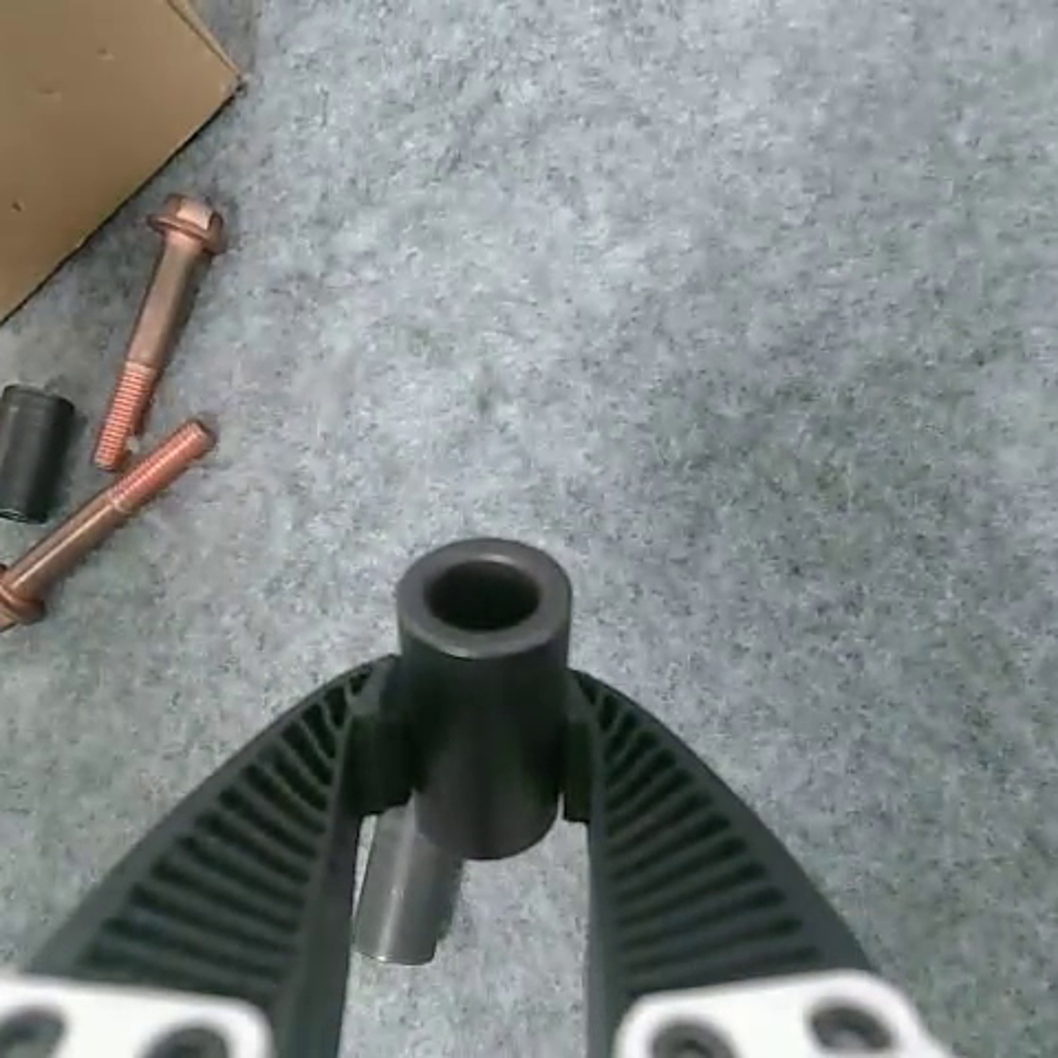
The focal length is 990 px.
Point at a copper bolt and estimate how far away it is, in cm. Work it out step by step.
Pixel: (190, 225)
Edges: (140, 430), (194, 200)
Size in pixels = sqrt((194 - 140)^2 + (430 - 200)^2) = 236 px
True size: about 6.2 cm
Distance from the camera = focal length * true size / size in pixels = 990 * 6.2 / 236 = 26.0 cm
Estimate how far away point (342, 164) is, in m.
0.268
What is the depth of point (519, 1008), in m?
0.205
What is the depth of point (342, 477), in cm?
24.6
